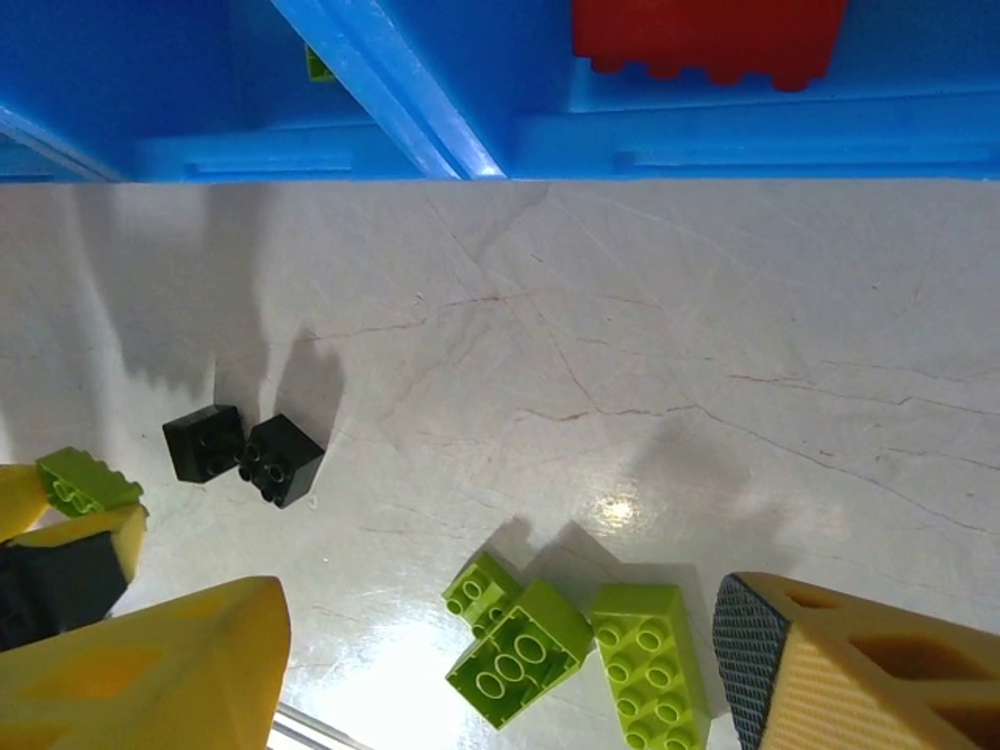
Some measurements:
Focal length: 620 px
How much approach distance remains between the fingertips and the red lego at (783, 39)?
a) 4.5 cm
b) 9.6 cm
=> b) 9.6 cm
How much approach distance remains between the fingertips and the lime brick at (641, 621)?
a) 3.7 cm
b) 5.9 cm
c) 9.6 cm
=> c) 9.6 cm
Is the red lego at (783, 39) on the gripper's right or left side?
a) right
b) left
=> a) right
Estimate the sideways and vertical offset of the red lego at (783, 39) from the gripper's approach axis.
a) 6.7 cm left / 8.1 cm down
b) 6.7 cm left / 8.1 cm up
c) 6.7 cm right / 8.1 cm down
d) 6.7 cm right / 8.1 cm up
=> d) 6.7 cm right / 8.1 cm up
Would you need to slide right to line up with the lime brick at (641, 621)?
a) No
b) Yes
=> b) Yes
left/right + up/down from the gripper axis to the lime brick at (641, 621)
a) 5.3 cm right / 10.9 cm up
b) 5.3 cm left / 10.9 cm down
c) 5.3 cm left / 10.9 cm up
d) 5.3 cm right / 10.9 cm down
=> d) 5.3 cm right / 10.9 cm down
